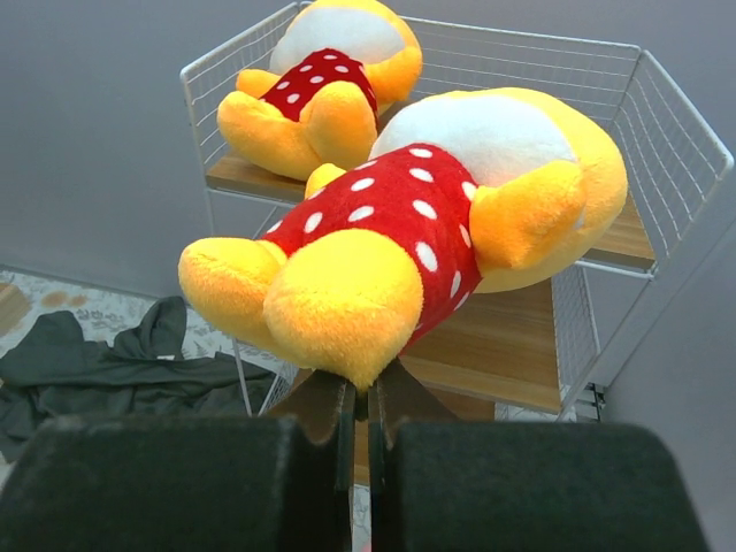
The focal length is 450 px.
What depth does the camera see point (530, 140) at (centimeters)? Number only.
15.2

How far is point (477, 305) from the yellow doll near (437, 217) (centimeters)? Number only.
34.2

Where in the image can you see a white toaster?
not in this picture

